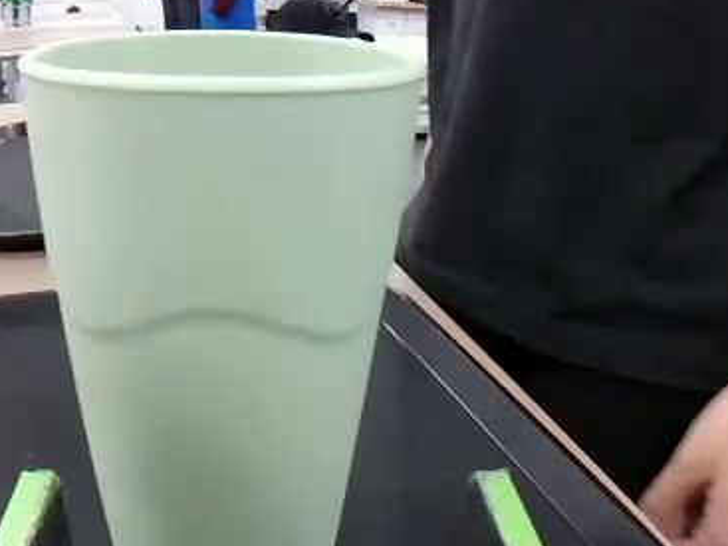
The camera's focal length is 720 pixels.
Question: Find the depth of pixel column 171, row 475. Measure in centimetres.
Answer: 15.6 cm

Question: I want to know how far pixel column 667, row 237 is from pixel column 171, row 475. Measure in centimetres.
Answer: 31.2 cm

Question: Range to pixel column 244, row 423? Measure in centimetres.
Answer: 14.9 cm

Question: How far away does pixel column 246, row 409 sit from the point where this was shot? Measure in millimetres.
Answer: 147 mm

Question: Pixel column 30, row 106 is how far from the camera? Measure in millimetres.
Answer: 127 mm

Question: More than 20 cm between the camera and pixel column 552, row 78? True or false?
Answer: true

